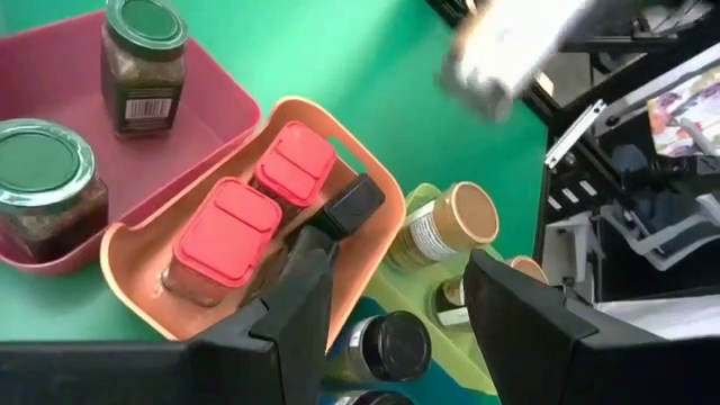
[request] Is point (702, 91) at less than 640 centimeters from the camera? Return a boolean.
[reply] True
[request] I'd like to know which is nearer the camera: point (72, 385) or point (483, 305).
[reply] Point (72, 385)
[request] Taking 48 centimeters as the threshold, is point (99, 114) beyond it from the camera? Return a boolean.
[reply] False
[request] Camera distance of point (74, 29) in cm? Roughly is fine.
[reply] 24 centimeters
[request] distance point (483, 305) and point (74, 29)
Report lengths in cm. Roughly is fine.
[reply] 31 centimeters
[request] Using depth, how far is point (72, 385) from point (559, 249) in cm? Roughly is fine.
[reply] 256 centimeters
